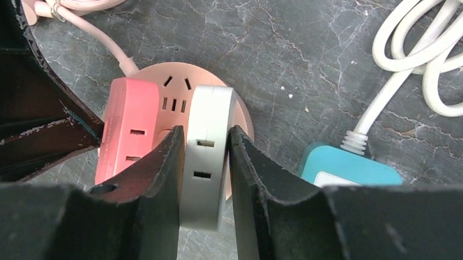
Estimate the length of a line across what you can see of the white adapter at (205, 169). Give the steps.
Actual span ≈ 5.9 cm
Edge pixels: (199, 228), (215, 86)
Apparent span = sqrt((215 - 199)^2 + (228 - 86)^2) = 143 px
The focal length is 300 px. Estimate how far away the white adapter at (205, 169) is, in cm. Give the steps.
Distance = focal length * actual span / apparent span = 300 * 5.9 / 143 = 12.4 cm
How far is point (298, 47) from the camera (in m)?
0.202
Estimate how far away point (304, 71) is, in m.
0.200
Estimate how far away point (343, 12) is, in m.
0.198
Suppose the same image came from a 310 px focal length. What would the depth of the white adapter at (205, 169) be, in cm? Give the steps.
Distance = focal length * actual span / apparent span = 310 * 5.9 / 143 = 12.8 cm
